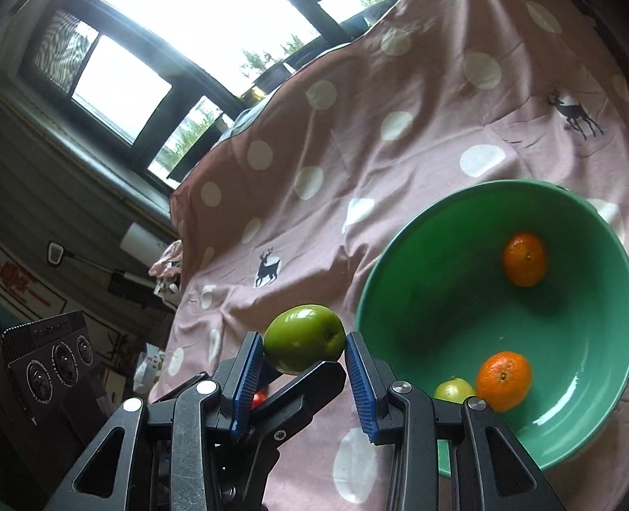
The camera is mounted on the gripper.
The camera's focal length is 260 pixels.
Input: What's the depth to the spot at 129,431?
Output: 1.8 inches from the camera.
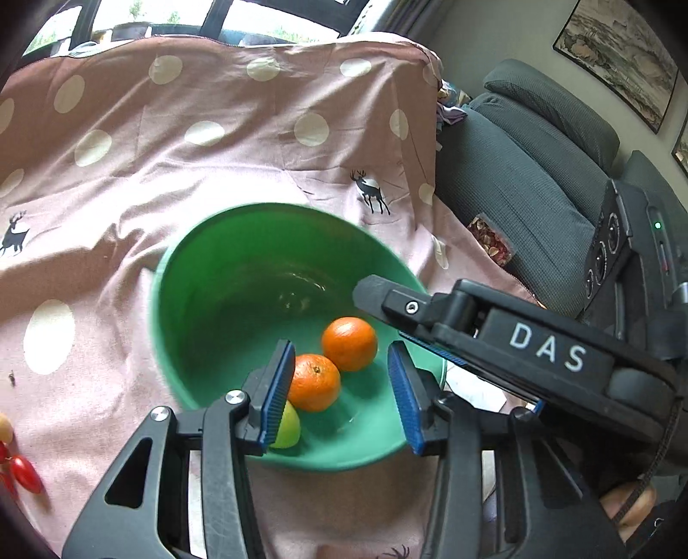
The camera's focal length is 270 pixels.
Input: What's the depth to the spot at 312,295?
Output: 10.0 inches from the camera.
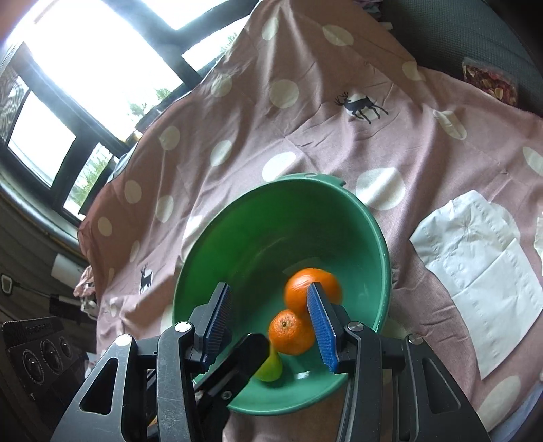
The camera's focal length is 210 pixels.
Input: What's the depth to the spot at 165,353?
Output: 2.3 inches from the camera.
